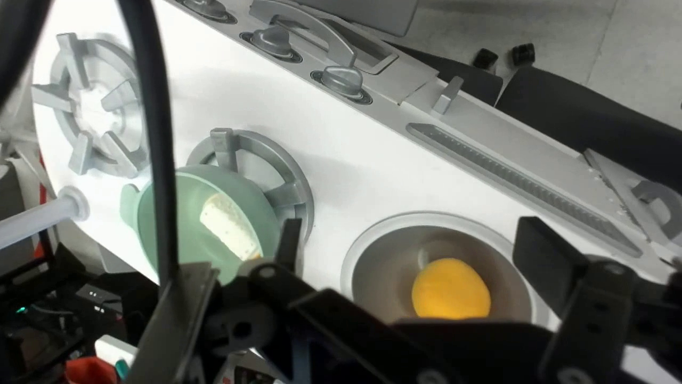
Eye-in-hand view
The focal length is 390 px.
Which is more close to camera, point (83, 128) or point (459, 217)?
point (459, 217)

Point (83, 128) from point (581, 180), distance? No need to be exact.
511 mm

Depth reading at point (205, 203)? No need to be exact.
299 mm

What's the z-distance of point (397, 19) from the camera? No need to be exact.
480 mm

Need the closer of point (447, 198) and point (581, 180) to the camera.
point (447, 198)

